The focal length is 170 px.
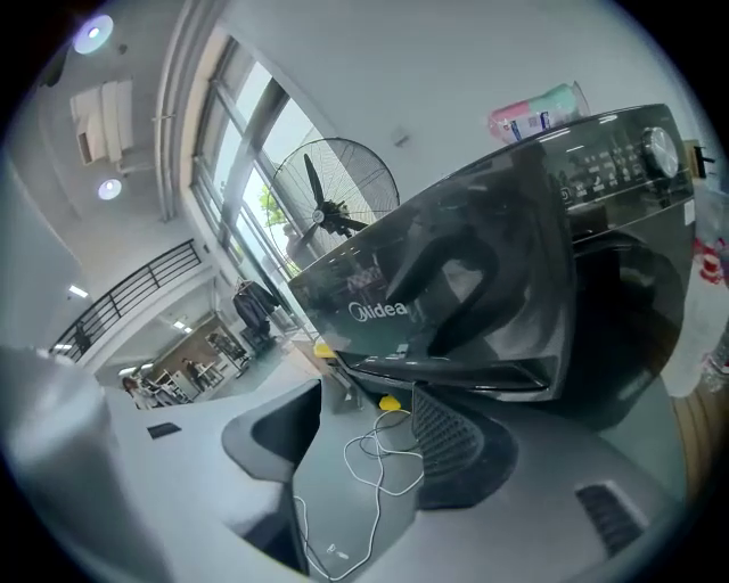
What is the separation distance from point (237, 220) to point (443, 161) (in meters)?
3.159

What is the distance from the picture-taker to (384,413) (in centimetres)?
84.1

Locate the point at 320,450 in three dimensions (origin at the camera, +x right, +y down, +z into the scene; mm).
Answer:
(-267, 935, 819)

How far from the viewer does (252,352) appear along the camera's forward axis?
3.998 meters

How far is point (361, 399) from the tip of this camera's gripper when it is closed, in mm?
1101

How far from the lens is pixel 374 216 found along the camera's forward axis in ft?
2.624

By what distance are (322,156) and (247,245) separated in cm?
271.0

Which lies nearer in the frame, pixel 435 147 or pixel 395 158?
pixel 435 147

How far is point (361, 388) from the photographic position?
82.7 centimetres

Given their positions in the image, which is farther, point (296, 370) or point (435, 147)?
point (296, 370)

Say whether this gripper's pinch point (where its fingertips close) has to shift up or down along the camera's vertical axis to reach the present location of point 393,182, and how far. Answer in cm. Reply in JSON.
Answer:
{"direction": "up", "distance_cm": 55.6}

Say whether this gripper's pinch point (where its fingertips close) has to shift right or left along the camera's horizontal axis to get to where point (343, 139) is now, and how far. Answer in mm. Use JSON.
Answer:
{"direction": "left", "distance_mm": 91}

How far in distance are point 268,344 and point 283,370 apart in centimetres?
194.0

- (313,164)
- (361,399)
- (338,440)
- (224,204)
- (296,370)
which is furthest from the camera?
(224,204)

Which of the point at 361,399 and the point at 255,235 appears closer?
the point at 361,399

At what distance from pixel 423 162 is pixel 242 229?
3020 millimetres

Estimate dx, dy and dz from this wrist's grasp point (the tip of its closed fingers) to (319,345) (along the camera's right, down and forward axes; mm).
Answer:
(-203, 176, 664)

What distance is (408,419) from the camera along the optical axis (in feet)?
2.434

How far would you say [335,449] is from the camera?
2.576 feet

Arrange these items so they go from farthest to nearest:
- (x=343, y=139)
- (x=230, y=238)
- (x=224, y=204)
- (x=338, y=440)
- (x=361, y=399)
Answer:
(x=230, y=238) > (x=224, y=204) > (x=361, y=399) > (x=338, y=440) > (x=343, y=139)

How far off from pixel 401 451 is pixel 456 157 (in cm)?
142.0

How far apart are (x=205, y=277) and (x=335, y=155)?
4897 mm

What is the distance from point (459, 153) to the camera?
24.82 inches

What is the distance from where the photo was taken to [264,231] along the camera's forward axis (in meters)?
2.177

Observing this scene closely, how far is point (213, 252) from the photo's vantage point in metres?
3.038

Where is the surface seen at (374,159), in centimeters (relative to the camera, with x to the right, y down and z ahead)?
(4.3, -61.4, 65.0)

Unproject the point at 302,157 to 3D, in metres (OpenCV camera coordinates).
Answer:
(-0.321, -0.719, 0.716)
